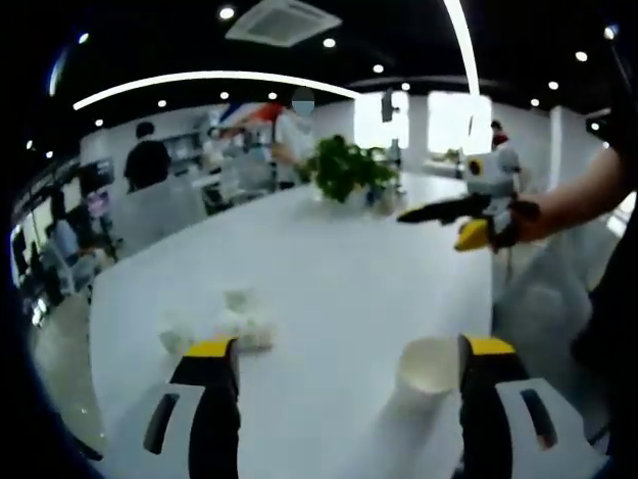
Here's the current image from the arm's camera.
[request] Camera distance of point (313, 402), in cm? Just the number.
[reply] 23.1
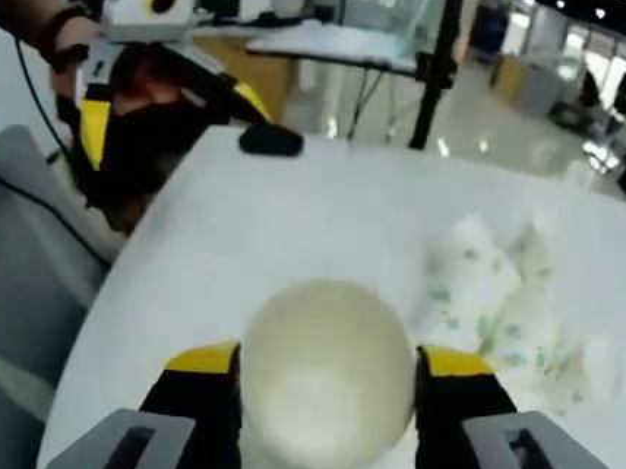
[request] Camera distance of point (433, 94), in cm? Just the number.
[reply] 54.8
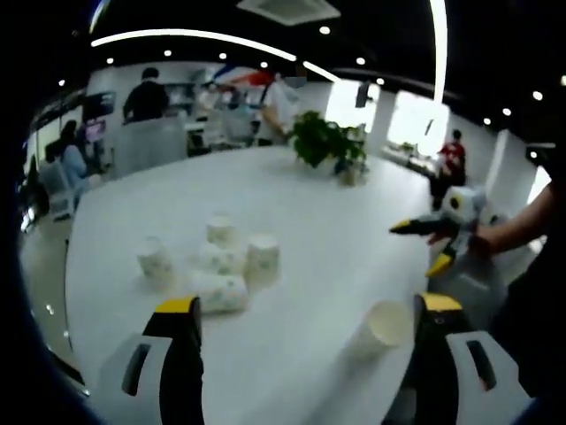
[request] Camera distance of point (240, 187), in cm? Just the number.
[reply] 65.7
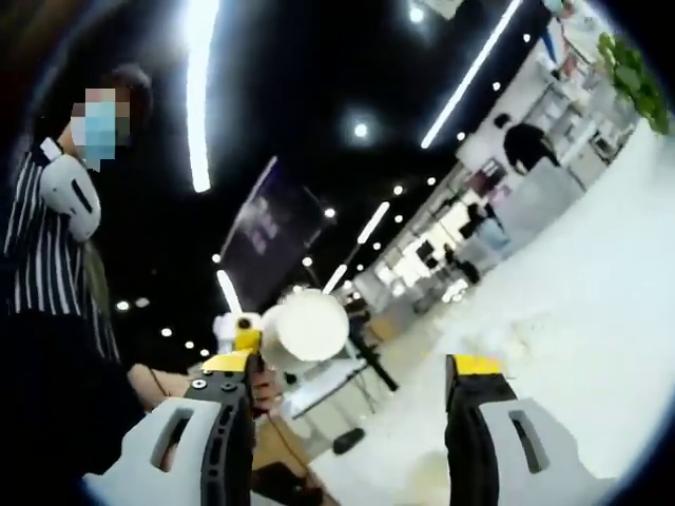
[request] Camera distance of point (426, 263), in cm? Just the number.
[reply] 463.4
